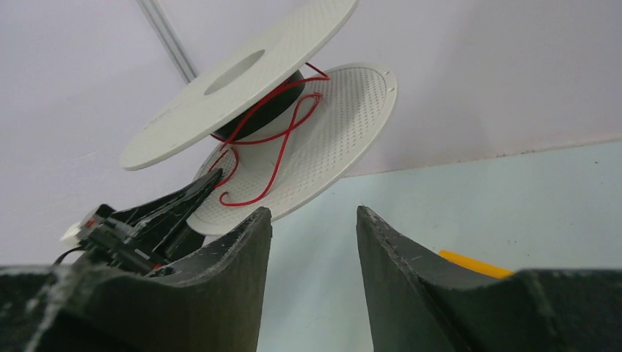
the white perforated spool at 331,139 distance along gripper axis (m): 0.073
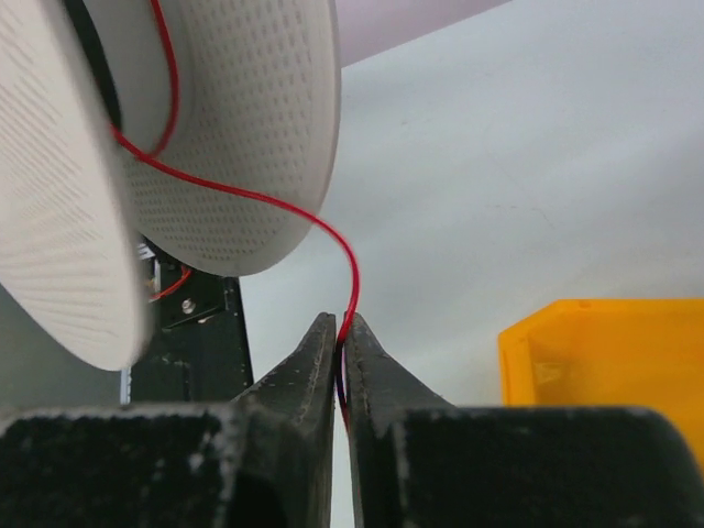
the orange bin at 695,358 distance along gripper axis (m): 0.078
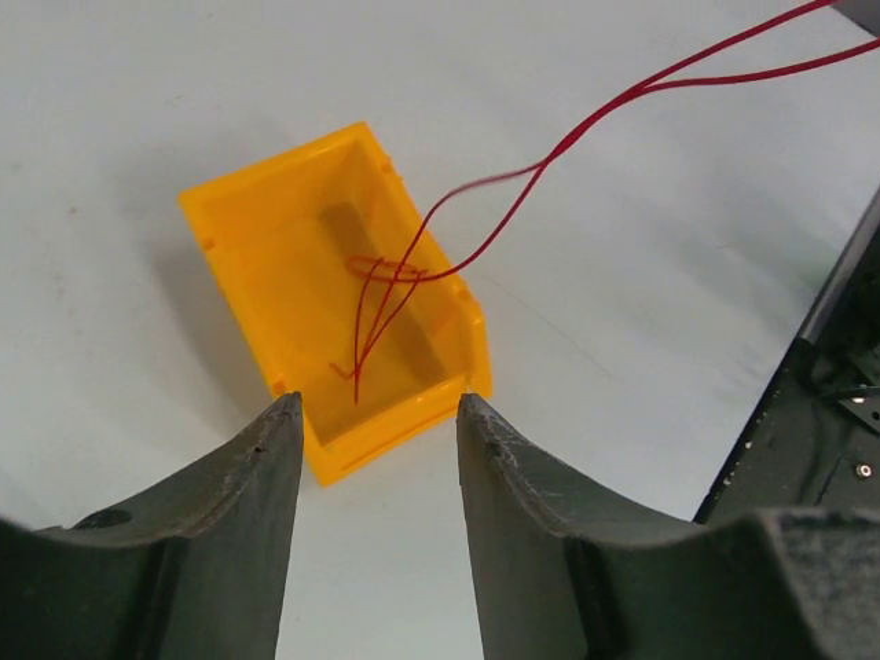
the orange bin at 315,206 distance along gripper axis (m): 0.242
